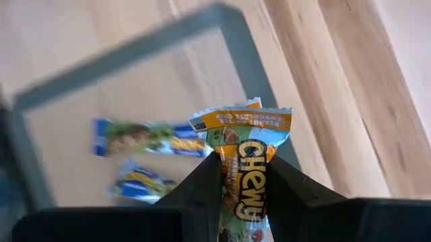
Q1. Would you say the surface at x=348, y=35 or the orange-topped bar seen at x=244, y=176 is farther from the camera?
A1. I think the surface at x=348, y=35.

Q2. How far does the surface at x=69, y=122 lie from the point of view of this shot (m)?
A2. Depth: 0.244 m.

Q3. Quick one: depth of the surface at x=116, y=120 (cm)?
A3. Roughly 23.5 cm from the viewpoint.

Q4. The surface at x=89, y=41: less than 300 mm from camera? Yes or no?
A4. Yes

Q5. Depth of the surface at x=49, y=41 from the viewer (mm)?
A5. Approximately 244 mm.

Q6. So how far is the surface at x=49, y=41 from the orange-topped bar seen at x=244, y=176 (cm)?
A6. They're about 27.8 cm apart.

